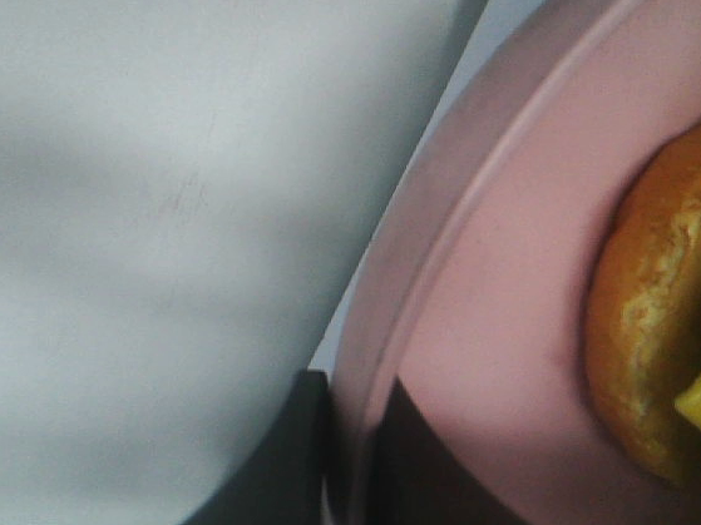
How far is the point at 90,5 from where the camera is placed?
147 millimetres

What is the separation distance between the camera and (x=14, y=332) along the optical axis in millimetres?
165

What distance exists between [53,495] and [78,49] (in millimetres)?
129

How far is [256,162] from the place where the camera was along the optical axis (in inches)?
7.19

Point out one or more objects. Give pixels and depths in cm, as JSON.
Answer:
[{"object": "plate", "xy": [502, 315], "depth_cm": 13.4}]

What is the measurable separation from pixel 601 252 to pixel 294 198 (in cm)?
9.1

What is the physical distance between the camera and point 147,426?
0.644 feet

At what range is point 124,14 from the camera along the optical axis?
0.496 feet

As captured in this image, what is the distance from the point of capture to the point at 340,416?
0.324 ft

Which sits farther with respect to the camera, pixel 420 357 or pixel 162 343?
pixel 162 343

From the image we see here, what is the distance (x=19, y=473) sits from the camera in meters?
0.18

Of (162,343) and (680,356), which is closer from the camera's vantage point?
(680,356)

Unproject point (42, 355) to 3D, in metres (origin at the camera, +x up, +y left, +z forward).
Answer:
(-0.025, 0.084, 0.171)

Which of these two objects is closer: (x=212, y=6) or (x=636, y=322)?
(x=636, y=322)

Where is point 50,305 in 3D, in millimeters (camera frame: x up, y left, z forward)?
(-11, 80, 167)

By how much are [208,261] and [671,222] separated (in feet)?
0.40

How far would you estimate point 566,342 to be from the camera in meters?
0.15

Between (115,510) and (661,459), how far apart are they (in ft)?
0.52
